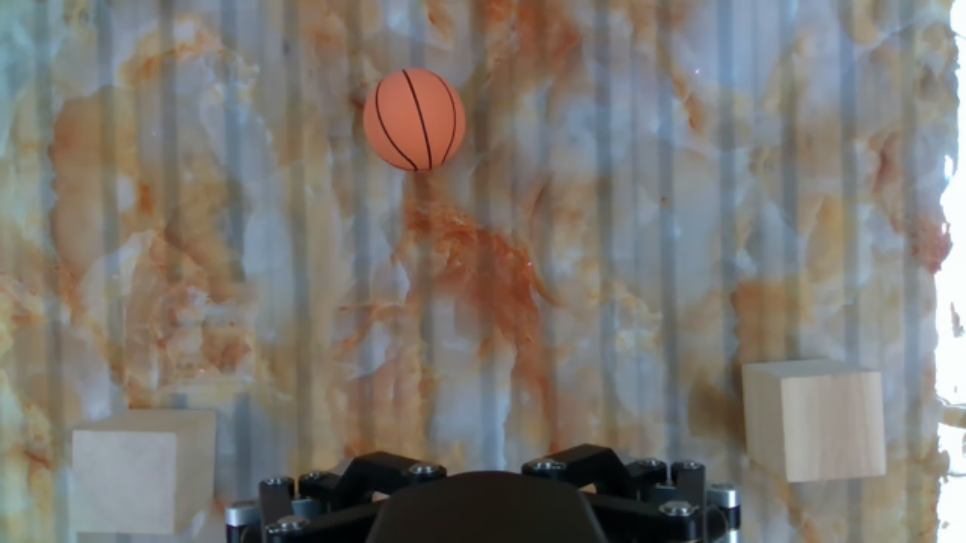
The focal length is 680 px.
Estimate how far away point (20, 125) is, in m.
0.440
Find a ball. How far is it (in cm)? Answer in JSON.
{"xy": [414, 115], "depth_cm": 38.8}
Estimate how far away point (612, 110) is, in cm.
44.5
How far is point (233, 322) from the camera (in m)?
0.445
